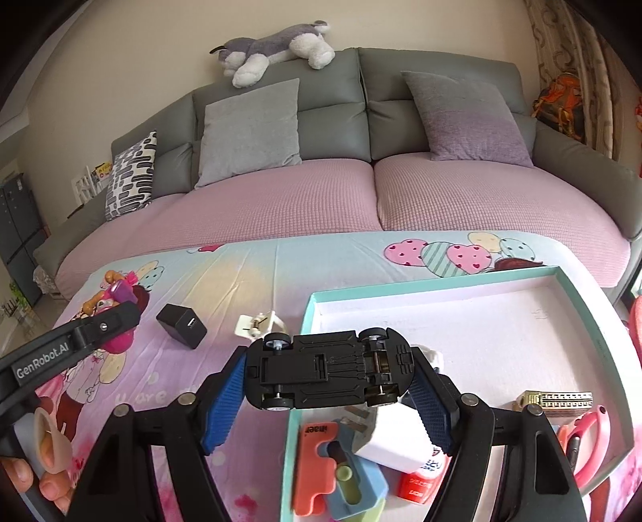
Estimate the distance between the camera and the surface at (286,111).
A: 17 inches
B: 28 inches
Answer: B
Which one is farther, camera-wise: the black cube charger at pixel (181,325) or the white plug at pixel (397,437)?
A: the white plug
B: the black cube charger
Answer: B
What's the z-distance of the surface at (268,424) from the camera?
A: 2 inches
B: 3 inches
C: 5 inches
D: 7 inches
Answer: D
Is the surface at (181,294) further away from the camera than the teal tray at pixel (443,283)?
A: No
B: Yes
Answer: B
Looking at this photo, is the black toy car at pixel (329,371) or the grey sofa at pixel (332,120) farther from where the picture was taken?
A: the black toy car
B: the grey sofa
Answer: B
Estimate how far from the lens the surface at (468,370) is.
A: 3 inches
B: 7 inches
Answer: B
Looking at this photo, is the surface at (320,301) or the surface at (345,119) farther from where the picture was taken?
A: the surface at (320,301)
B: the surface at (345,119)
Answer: B
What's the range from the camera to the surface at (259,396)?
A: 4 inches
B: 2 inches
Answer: A
